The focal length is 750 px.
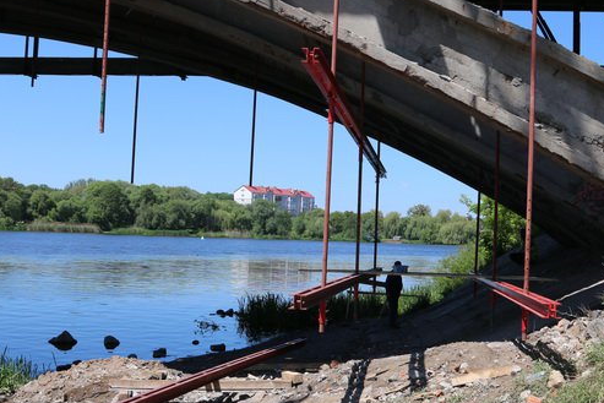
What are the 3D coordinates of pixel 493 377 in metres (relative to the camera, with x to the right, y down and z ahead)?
(2.14, 1.98, 8.40)

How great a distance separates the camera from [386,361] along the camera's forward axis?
10.4m

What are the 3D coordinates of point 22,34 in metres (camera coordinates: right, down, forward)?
(-5.52, -3.30, 14.93)

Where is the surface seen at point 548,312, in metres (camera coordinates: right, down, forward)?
(2.40, 1.09, 7.30)

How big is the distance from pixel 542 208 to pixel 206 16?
7.42m

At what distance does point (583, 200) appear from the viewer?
1095cm

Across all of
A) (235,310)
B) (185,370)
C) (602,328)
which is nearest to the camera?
(602,328)

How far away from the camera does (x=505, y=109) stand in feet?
30.5

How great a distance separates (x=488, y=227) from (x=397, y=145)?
13097mm

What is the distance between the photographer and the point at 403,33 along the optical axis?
9503 mm

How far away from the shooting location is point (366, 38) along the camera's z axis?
951 centimetres

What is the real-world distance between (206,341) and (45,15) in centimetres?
1255

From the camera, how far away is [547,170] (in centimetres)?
1107

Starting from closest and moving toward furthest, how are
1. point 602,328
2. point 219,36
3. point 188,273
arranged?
point 602,328 < point 219,36 < point 188,273

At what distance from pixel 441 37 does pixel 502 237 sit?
62.2 feet

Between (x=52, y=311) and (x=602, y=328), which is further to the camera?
(x=52, y=311)

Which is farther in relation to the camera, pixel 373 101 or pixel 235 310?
pixel 235 310

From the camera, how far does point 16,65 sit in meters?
17.1

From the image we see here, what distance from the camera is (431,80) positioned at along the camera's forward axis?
925 centimetres

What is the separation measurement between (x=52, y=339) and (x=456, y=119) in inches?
605

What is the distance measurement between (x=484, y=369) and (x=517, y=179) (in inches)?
157

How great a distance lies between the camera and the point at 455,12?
30.2 ft

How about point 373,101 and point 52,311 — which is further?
point 52,311
